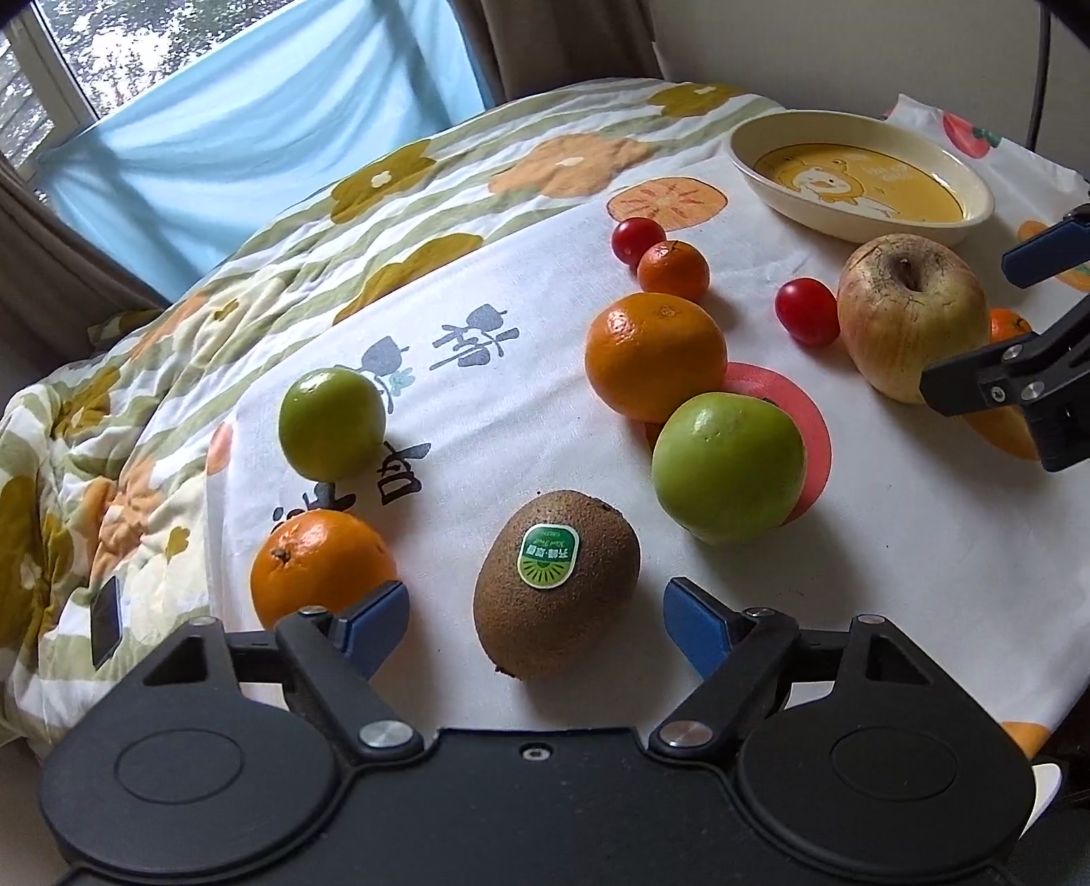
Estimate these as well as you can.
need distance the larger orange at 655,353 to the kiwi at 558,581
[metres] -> roughly 0.090 m
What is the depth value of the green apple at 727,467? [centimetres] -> roughly 14.4 cm
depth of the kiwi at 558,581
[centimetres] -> roughly 14.8 cm
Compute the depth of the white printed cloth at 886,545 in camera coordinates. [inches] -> roughly 6.1 in
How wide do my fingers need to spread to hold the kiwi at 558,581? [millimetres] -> roughly 61 mm
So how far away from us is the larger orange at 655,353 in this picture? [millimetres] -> roughly 180 mm
